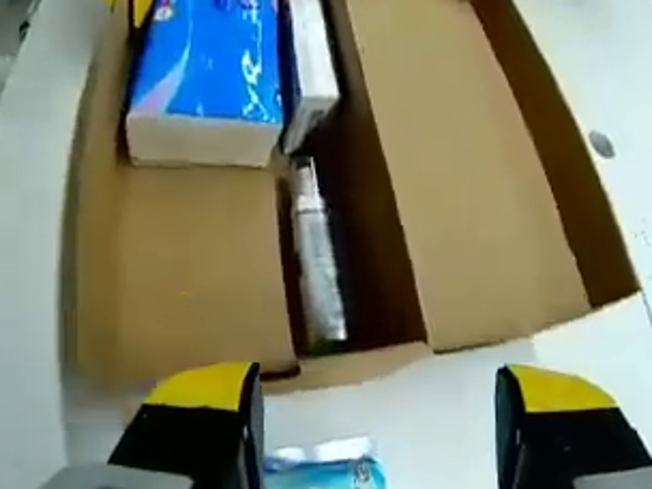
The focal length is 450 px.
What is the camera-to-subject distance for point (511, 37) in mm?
326

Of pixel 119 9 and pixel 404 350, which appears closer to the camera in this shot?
pixel 404 350

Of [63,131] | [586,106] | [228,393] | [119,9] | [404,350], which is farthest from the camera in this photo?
[586,106]

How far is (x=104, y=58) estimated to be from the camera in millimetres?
229

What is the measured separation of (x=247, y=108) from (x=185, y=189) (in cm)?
7.5

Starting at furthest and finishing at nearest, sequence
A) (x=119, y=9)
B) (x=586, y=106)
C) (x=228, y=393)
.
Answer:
1. (x=586, y=106)
2. (x=119, y=9)
3. (x=228, y=393)

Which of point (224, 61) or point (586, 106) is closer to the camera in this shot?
point (224, 61)

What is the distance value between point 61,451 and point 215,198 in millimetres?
197

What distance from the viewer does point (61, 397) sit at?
22.5 centimetres

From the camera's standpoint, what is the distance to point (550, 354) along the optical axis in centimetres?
32.5

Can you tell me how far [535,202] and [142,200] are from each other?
0.265 meters

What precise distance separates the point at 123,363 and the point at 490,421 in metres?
0.243

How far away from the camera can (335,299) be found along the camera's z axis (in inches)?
10.23

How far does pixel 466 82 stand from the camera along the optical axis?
30.2 cm

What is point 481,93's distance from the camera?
0.306 meters

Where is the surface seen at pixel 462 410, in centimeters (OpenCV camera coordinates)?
(9.1, 11.8, 29.0)

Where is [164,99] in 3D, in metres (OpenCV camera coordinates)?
(-0.098, -0.082, 0.247)

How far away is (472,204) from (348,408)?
147mm

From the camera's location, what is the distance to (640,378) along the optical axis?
0.339 meters

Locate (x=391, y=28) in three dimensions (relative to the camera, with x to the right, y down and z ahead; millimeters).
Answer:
(45, -149, 287)

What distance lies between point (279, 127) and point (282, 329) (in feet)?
0.409

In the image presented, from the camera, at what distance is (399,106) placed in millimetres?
261

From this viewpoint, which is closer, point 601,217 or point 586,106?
point 601,217
